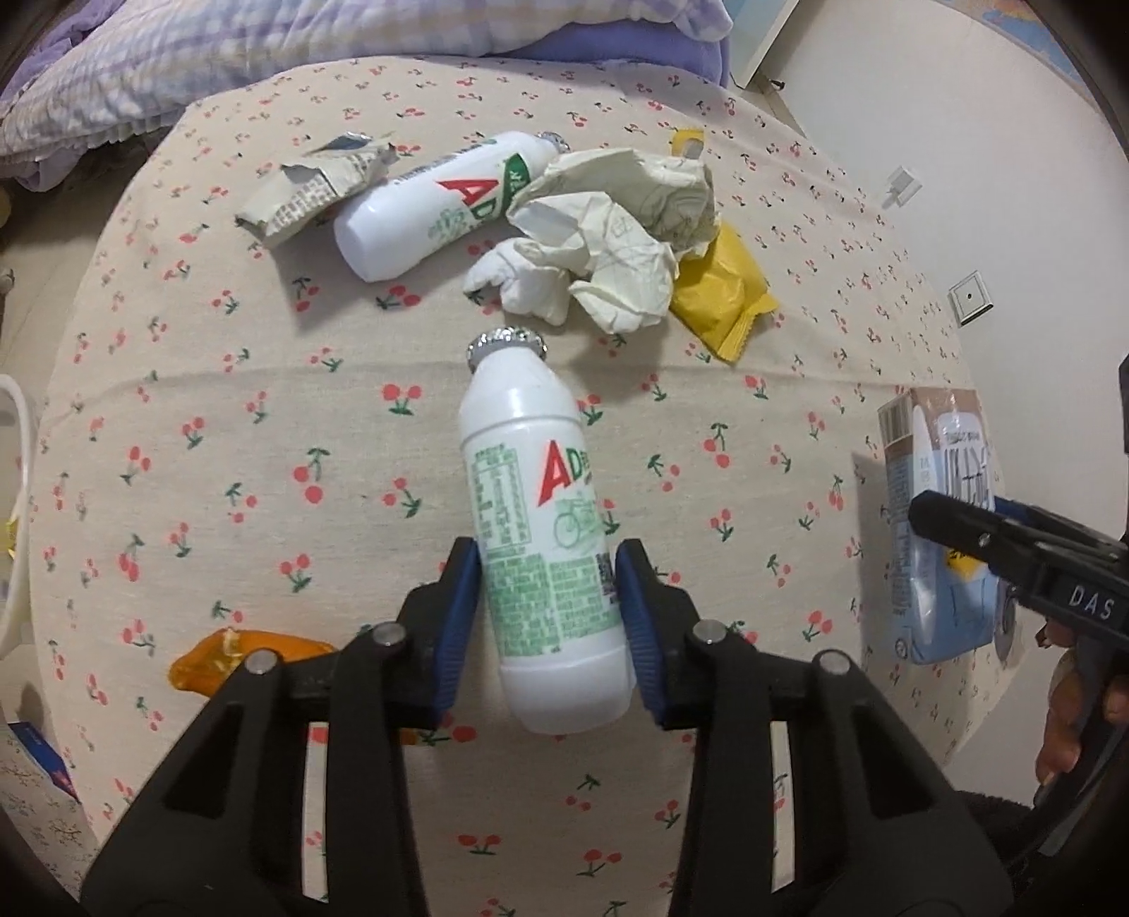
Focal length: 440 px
How much distance lies between the torn paper wrapper near (311, 191) and the yellow wrapper near (720, 283), point to point (centimetres)? Answer in JSON.

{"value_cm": 17.5}

teleop here, will the white AD milk bottle fit between the pads at 6 cm open? Answer in JSON.

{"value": true}

Which is farther from the spot the photo was taken from, the yellow wrapper near (720, 283) or the orange wrapper near (212, 660)? Answer in JSON.

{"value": "yellow wrapper"}

